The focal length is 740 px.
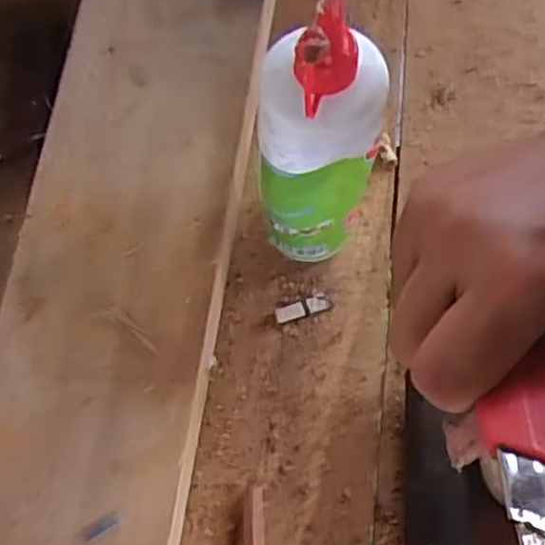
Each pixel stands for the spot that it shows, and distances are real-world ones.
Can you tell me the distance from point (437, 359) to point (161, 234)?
10.26 inches

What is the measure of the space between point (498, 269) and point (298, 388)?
11.77 inches

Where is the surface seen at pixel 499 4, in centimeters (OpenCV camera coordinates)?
(18.6, -21.9, 60.7)

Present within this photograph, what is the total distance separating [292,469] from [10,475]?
178 millimetres

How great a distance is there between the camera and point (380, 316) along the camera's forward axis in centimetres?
51.9

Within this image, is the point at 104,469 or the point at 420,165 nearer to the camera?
the point at 104,469

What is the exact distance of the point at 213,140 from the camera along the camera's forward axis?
1.564ft

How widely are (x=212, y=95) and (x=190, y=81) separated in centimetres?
1.8

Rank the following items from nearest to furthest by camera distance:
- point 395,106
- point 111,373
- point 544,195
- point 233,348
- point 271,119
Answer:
point 544,195, point 271,119, point 111,373, point 233,348, point 395,106

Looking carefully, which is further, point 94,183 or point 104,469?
point 94,183

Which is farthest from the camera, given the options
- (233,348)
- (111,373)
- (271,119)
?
(233,348)

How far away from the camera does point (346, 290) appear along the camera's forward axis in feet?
1.726

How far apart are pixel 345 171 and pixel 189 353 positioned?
0.143 meters

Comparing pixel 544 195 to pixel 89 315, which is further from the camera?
pixel 89 315

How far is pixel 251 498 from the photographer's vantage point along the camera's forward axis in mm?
478

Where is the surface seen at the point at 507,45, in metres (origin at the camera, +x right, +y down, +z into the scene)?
(0.189, -0.183, 0.597)

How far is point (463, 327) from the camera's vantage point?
223 millimetres

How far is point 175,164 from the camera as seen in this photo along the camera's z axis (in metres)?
0.470

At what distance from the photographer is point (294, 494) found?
480 mm

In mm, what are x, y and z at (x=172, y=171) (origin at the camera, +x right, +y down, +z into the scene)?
(-62, -63, 469)

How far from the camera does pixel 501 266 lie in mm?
221

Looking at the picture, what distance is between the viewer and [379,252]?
53.1 cm

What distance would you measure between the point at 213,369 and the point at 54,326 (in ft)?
0.394
